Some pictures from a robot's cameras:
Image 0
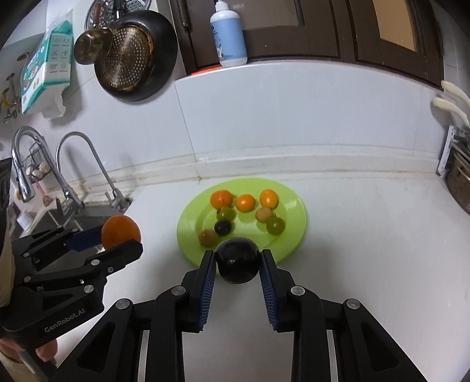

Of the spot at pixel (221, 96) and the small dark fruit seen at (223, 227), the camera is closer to the small dark fruit seen at (223, 227).
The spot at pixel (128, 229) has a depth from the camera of 13.8 centimeters.
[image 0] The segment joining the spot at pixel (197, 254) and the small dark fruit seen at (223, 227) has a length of 5.7 centimeters.
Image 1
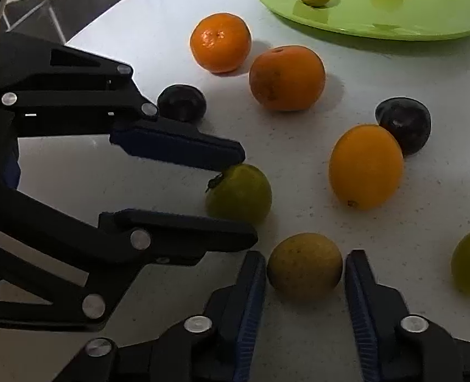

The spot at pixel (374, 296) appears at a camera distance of 8.3 centimeters.
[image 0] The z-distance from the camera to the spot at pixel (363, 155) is 35.6 centimeters.
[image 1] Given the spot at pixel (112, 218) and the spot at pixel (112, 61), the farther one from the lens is the spot at pixel (112, 61).
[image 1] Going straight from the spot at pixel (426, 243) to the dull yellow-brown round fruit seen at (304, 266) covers 5.9 centimeters.
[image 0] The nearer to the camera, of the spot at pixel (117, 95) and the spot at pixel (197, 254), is the spot at pixel (197, 254).
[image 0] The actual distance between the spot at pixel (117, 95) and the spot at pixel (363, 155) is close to 57.3 centimeters.
